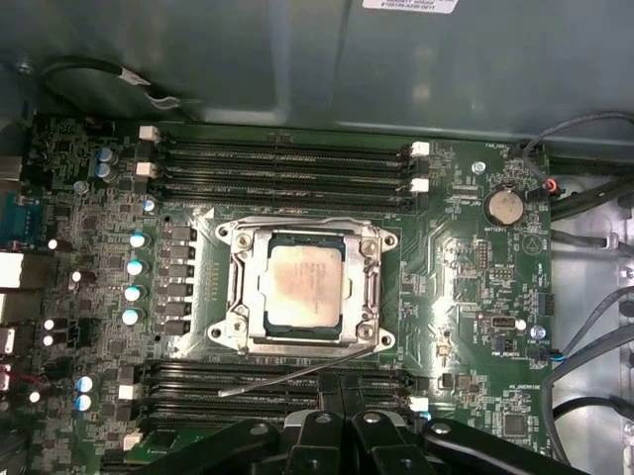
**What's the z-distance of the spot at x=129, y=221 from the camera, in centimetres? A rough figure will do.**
22 cm

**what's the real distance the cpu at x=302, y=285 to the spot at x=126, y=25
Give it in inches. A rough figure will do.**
6 in

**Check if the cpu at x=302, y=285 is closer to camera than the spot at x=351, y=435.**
no

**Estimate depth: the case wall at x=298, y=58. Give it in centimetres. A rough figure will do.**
16 cm

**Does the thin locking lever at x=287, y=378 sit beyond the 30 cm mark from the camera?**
no

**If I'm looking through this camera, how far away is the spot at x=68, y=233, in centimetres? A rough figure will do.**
22 cm

